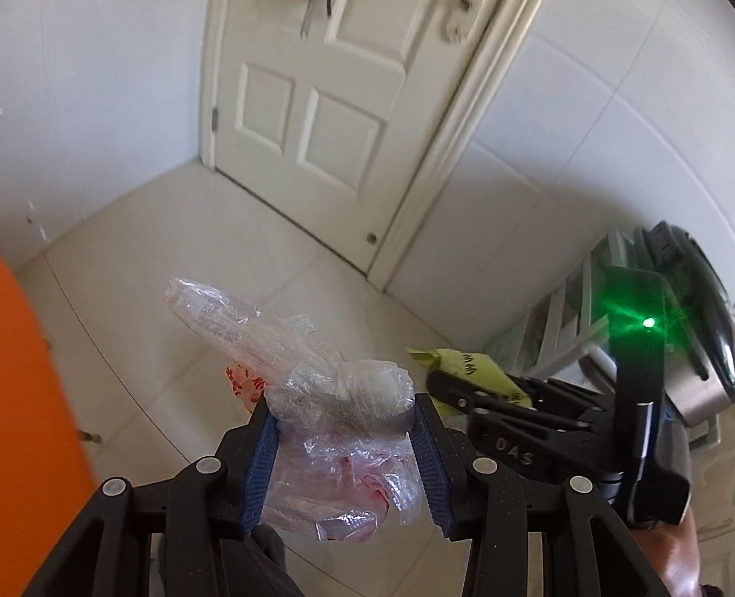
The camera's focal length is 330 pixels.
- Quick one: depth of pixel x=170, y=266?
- 93.8 cm.
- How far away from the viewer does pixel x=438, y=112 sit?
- 69.2 cm.
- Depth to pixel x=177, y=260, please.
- 95.7 cm.
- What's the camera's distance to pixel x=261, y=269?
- 104.1 cm.
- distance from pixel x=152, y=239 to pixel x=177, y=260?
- 14.0 cm.
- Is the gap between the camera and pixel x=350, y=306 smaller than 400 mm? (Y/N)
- N.
